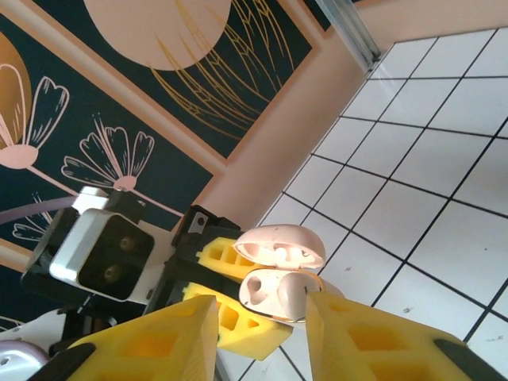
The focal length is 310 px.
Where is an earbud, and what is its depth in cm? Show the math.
Pixel: (295, 285)
Edge pixels: (285, 313), (305, 274)
Span in the image = sqrt((305 - 285)^2 + (313 - 274)^2) = 44 px
True span ≈ 1.9 cm
Distance from the camera = focal length * true span / span in the image = 310 * 1.9 / 44 = 13.4 cm
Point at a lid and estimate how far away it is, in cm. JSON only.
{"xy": [282, 246], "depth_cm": 14.6}
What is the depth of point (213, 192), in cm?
67.8
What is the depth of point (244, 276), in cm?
17.5
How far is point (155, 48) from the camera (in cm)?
55.1
